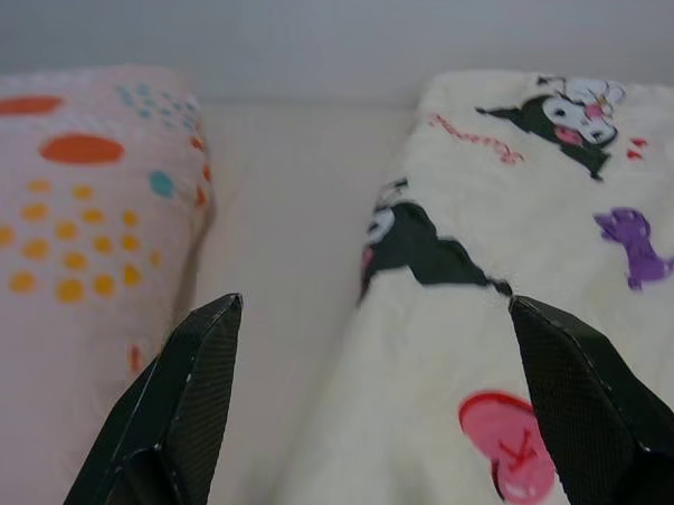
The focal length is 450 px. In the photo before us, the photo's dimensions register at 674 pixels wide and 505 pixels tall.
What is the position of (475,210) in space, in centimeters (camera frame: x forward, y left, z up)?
(49.9, -15.6, 4.7)

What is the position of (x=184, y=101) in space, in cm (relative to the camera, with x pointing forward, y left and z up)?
(52.9, 18.0, 18.0)

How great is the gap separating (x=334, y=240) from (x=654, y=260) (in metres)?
0.333

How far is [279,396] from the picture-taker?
352mm

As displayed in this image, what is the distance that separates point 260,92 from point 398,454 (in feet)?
2.551

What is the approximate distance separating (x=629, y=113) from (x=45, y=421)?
821mm

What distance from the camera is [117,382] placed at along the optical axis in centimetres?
26.3

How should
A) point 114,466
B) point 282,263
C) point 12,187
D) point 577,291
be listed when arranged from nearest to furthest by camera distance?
1. point 114,466
2. point 12,187
3. point 577,291
4. point 282,263

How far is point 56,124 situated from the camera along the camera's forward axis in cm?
40.8

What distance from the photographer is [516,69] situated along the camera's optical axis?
0.815 metres

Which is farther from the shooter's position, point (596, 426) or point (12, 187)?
point (12, 187)

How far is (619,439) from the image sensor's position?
2.69 inches

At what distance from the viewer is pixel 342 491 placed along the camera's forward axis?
0.865 ft

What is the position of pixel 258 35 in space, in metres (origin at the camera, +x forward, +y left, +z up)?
(0.829, 0.146, 0.406)

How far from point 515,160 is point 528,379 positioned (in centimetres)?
55.1

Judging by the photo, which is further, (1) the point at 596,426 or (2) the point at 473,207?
(2) the point at 473,207

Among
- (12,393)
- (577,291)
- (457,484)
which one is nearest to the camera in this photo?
(12,393)

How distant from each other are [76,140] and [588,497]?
1.405 ft

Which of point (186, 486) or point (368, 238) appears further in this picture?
point (368, 238)

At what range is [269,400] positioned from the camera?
0.348m

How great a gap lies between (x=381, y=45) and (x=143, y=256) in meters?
0.669

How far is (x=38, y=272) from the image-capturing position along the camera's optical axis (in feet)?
0.909

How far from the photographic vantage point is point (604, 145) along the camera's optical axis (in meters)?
0.635
